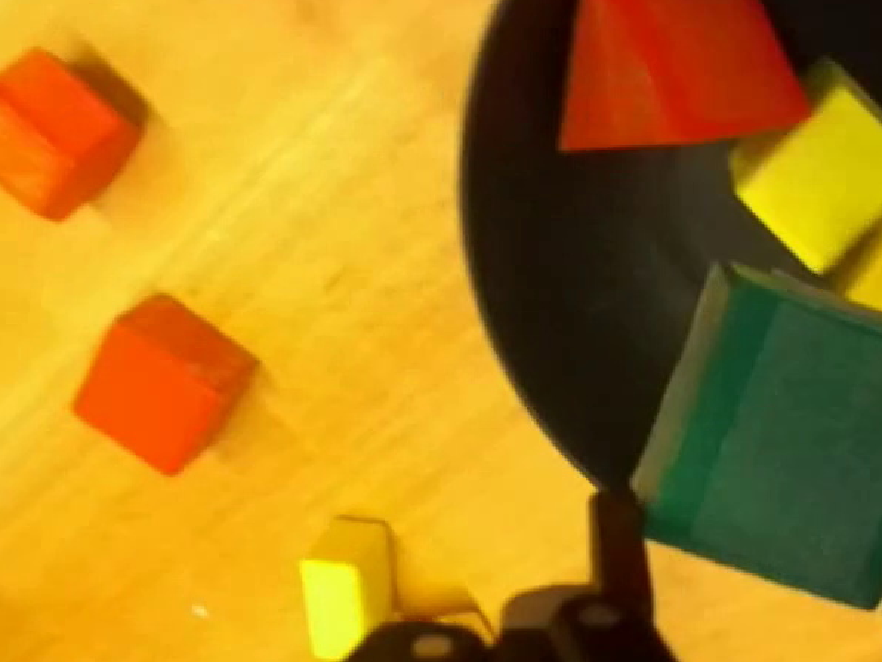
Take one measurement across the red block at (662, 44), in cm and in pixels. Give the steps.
Real size: about 4.6 cm
Endpoints: (570, 50), (777, 37)
Apparent size = sqrt((777 - 570)^2 + (50 - 37)^2) = 207 px
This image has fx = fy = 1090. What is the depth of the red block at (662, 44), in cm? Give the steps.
Distance = focal length * real size / apparent size = 1090 * 4.6 / 207 = 24.2 cm
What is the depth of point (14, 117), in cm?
27.7
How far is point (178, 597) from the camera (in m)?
0.39
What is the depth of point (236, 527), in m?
0.37
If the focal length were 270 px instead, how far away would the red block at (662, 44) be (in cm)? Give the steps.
Distance = focal length * real size / apparent size = 270 * 4.6 / 207 = 6.0 cm
